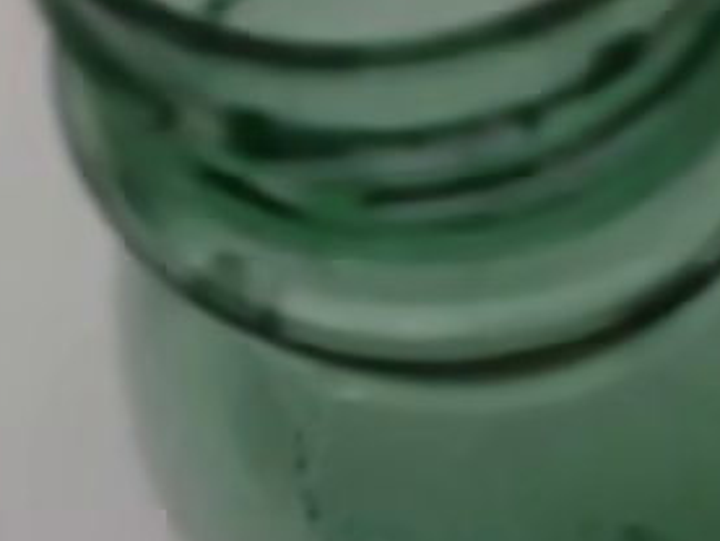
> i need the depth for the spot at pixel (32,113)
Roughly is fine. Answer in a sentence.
The scene depth at the spot at pixel (32,113) is 14 inches.
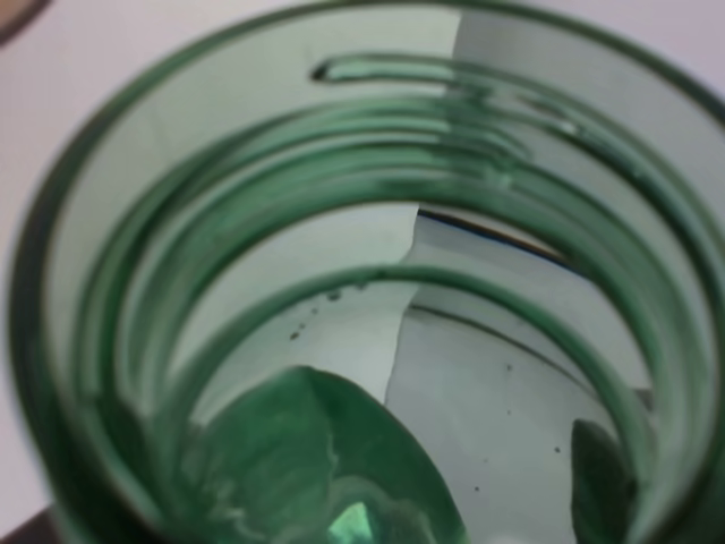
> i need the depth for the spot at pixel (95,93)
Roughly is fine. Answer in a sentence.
The scene depth at the spot at pixel (95,93) is 9 inches.
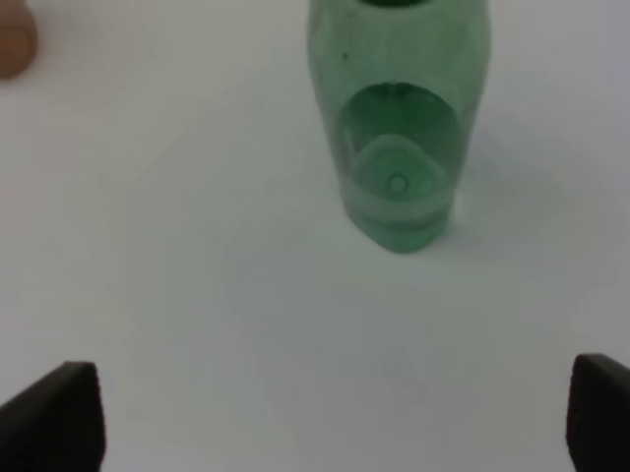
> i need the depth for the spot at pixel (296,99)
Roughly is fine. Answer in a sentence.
The scene depth at the spot at pixel (296,99) is 15 inches.
